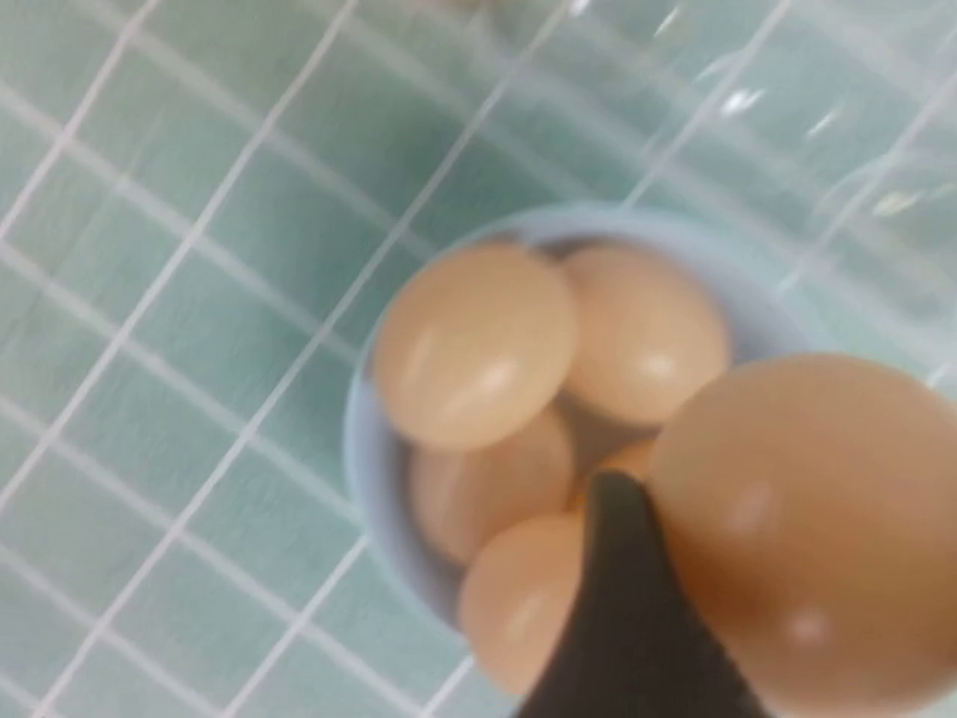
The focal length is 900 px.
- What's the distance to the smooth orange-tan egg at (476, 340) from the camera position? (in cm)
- Its depth is about 19.8 centimeters.
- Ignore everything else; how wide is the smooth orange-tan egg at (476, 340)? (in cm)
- roughly 4.9 centimeters
